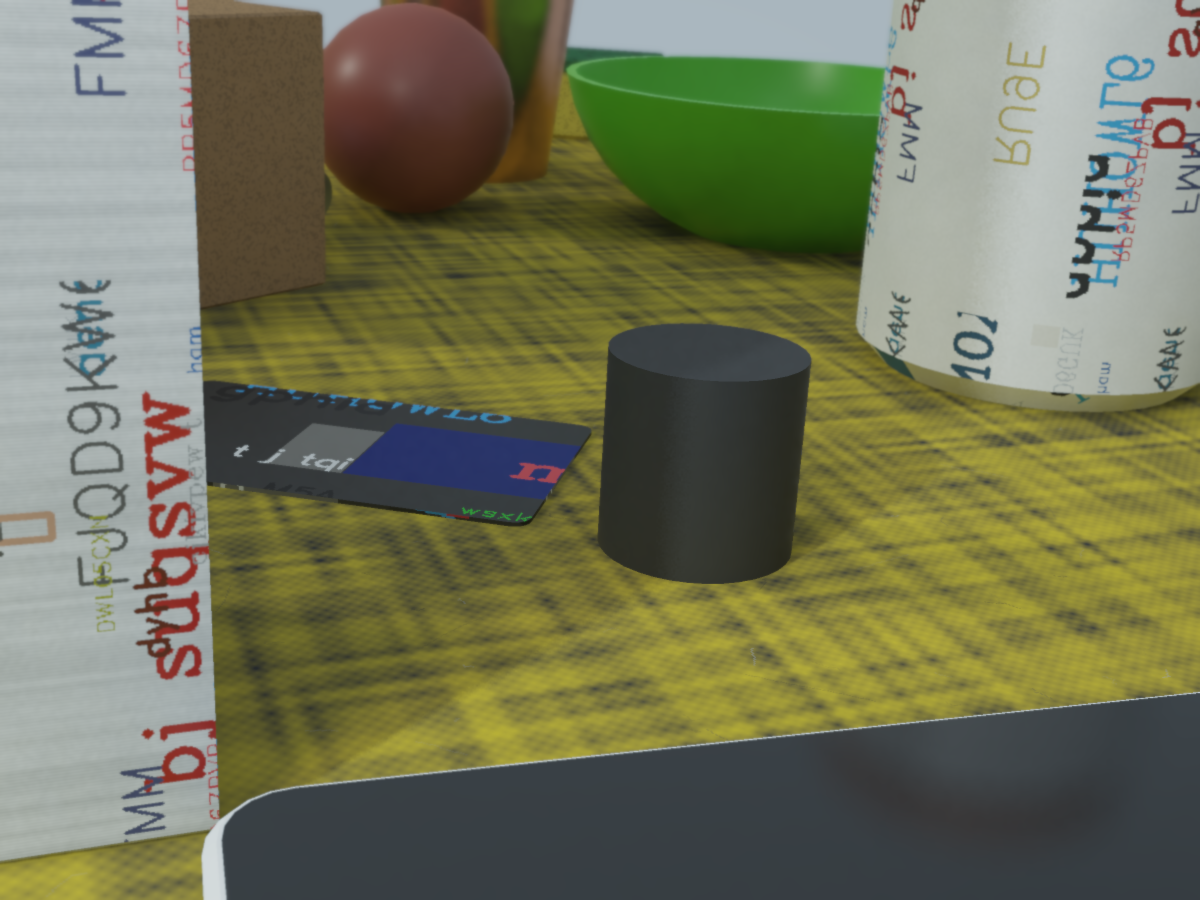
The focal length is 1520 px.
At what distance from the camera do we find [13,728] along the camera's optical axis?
161mm

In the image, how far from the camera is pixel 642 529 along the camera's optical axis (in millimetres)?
244

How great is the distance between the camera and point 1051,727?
0.19 metres

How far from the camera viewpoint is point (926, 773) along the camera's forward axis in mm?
178

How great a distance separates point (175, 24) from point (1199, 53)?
236 millimetres

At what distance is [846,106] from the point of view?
558 mm

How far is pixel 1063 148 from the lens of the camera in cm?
31.6

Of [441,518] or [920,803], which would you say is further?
[441,518]

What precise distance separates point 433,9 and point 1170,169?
0.25 meters

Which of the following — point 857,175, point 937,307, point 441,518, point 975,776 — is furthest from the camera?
point 857,175

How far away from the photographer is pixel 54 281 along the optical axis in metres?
0.15

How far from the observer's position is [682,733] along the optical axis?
200mm

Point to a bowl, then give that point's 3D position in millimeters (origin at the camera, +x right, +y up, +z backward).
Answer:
[737, 148], at (39, 86, -434)

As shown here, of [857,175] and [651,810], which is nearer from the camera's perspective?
[651,810]

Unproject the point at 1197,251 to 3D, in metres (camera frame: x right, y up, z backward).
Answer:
(0.128, 0.043, -0.327)

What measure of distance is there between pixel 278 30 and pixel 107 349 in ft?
0.81

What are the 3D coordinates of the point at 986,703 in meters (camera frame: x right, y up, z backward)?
(0.054, -0.035, -0.212)

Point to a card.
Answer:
(384,453)

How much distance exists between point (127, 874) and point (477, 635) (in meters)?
0.07
